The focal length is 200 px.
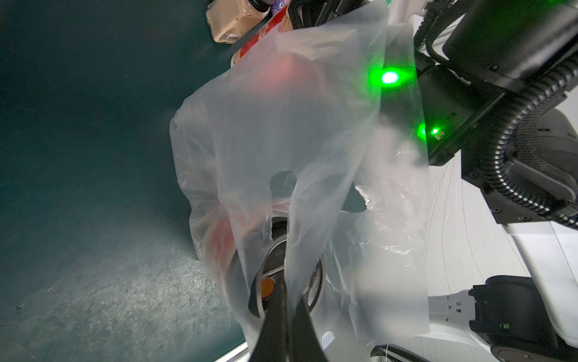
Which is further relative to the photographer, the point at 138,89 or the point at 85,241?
the point at 138,89

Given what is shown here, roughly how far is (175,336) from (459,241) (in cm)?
76.1

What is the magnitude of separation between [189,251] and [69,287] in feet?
0.37

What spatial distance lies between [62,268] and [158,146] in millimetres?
142

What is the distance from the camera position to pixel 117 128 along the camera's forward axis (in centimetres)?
22.4

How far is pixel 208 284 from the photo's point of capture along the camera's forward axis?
0.29 metres

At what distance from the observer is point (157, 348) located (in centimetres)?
24.4

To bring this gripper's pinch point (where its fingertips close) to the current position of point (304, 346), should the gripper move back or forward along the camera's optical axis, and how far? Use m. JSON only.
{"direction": "back", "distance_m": 0.036}

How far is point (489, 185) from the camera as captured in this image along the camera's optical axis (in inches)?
5.33

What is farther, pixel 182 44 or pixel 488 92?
pixel 182 44

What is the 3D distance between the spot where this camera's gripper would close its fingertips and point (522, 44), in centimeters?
16.1

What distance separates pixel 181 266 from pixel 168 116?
0.604ft

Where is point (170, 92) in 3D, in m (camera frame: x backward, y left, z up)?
(-0.265, 0.151, 0.103)

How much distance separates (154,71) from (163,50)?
31 mm

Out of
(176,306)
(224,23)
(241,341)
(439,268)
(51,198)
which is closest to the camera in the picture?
(51,198)

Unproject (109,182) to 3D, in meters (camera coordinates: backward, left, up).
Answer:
(-0.217, 0.190, -0.007)

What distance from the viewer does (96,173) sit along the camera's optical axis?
20.9cm

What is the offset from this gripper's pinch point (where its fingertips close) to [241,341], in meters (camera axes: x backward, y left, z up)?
(-0.234, 0.073, -0.202)

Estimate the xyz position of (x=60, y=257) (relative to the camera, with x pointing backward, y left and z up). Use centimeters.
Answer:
(-18.9, 21.2, -7.1)

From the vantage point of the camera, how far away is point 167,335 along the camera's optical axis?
0.828ft

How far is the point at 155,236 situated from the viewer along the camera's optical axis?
247 millimetres

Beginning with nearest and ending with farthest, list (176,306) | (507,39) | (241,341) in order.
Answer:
(507,39) → (176,306) → (241,341)

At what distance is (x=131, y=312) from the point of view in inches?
8.94

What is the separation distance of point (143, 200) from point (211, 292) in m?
0.16

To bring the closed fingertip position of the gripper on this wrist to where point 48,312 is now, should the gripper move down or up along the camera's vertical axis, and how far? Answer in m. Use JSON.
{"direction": "down", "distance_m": 0.066}

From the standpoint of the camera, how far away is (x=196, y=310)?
0.914 ft

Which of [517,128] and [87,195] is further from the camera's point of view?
[87,195]
